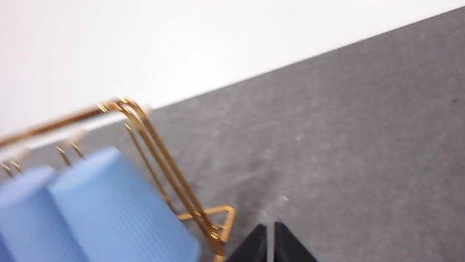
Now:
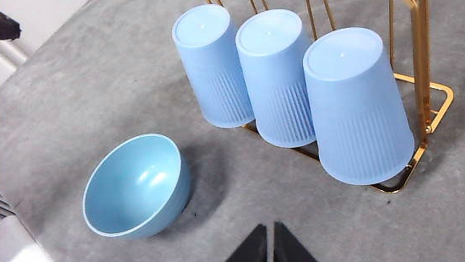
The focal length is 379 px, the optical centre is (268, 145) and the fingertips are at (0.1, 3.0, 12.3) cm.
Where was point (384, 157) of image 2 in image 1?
[170, 257]
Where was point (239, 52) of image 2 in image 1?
out of view
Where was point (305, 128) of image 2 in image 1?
out of view
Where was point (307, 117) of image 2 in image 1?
out of view
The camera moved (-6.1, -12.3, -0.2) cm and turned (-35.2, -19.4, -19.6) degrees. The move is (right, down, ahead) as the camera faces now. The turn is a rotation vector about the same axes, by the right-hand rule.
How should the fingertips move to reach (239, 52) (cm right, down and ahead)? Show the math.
Match in image 1: out of view, so can't triangulate
Estimated depth: about 31.1 cm
Right of the camera = (x - centre x) * depth / focal length = (239 - 268) * 31.1 / 379 = -2.4 cm
Down from the camera = (y - centre y) * depth / focal length = (52 - 145) * 31.1 / 379 = -7.6 cm
From the fingertips = (right, down, depth) - fingertips = (-2.4, -7.6, 31.1) - (0.1, 3.0, 12.3) = (-2.5, -10.6, 18.8) cm
Would the fingertips close on that exact spot? no
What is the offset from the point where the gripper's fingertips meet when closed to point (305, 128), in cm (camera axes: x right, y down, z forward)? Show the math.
Match in image 1: out of view, so can't triangulate
Estimated depth: about 35.1 cm
Right of the camera = (x - centre x) * depth / focal length = (305 - 268) * 35.1 / 379 = 3.4 cm
Down from the camera = (y - centre y) * depth / focal length = (128 - 145) * 35.1 / 379 = -1.6 cm
From the fingertips = (right, down, depth) - fingertips = (3.4, -1.6, 35.1) - (0.1, 3.0, 12.3) = (3.3, -4.6, 22.8) cm
Would the fingertips close on that exact spot? no
